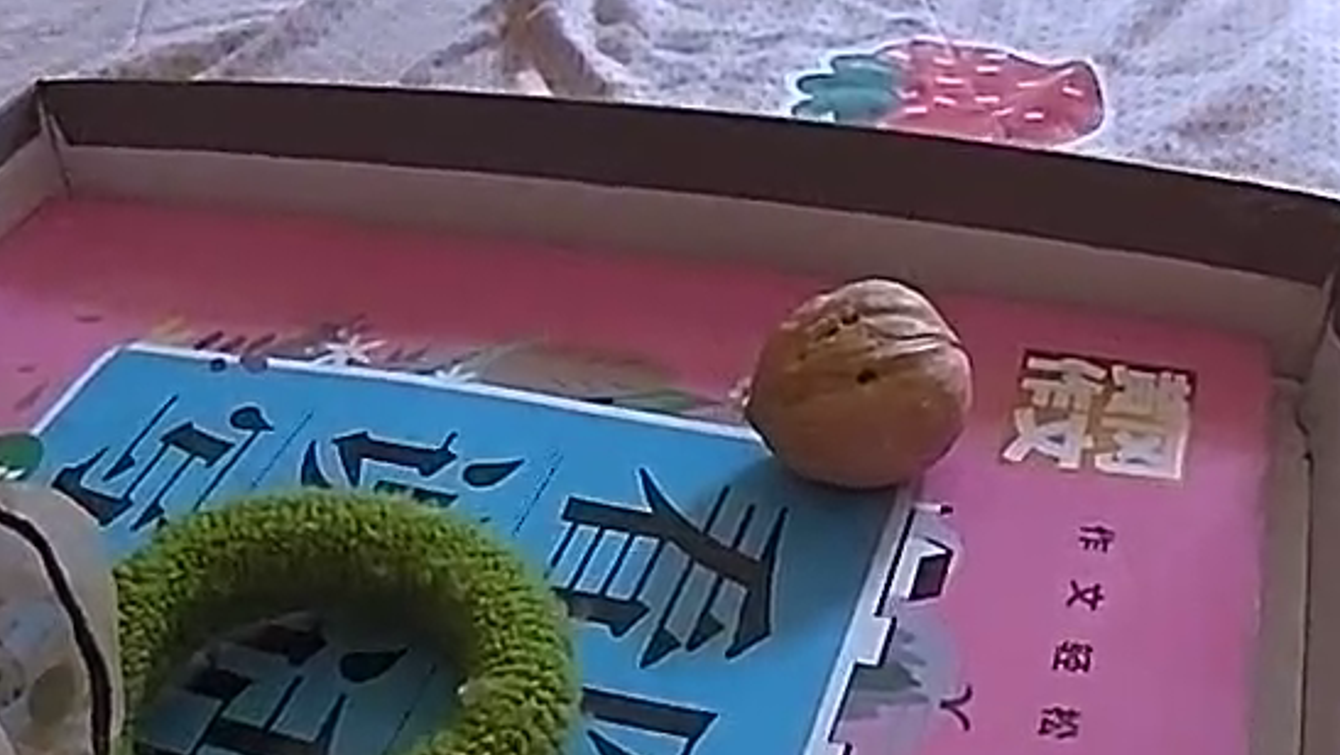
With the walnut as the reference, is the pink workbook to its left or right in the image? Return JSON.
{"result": "right"}
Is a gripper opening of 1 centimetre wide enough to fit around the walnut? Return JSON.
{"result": false}
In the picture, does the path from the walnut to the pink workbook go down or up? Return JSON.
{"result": "down"}
